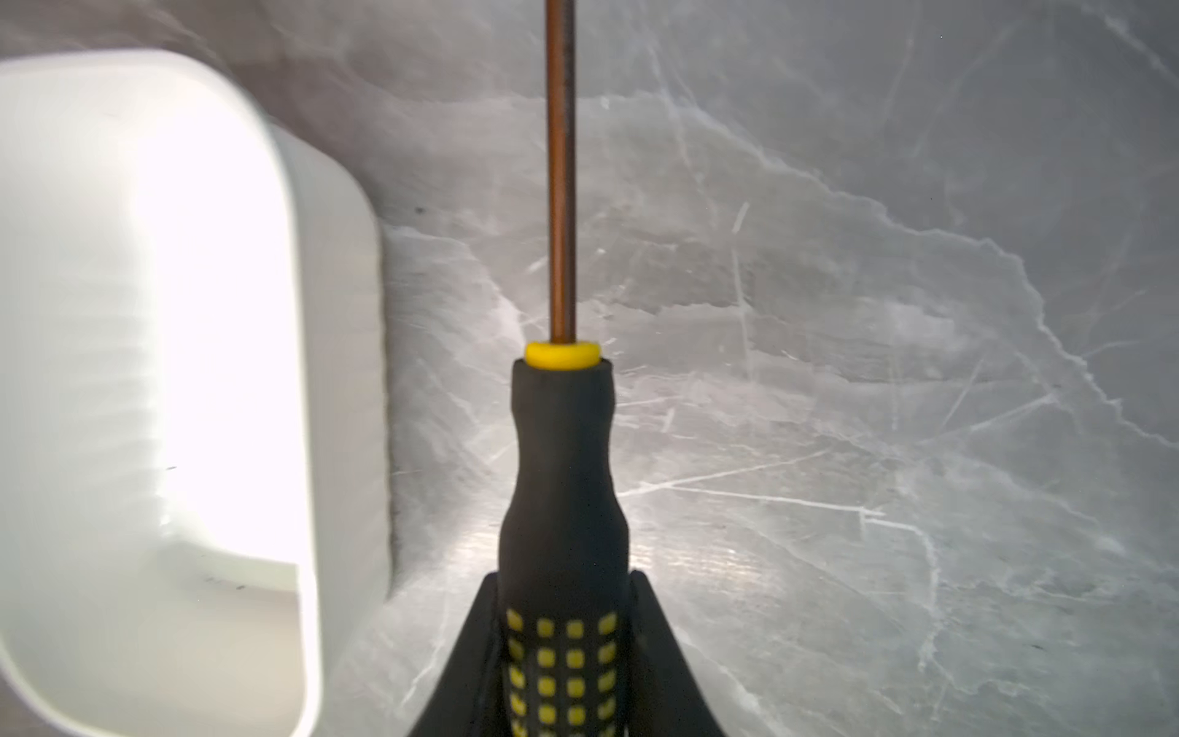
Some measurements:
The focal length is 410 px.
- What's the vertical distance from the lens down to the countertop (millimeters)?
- It's 180 millimeters up.
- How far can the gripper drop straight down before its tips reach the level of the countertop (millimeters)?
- I'd estimate 95 millimeters.
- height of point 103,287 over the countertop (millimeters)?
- It's 18 millimeters up.
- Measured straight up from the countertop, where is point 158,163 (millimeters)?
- Its height is 16 millimeters.
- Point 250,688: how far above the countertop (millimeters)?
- It's 39 millimeters up.
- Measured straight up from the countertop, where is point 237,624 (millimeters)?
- Its height is 17 millimeters.
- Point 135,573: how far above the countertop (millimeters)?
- It's 22 millimeters up.
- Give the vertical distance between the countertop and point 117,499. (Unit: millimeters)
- Its height is 23 millimeters.
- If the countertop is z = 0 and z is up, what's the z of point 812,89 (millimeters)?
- Its height is 0 millimeters.
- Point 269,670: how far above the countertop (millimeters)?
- Its height is 32 millimeters.
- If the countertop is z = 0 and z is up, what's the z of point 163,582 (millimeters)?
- It's 15 millimeters up.
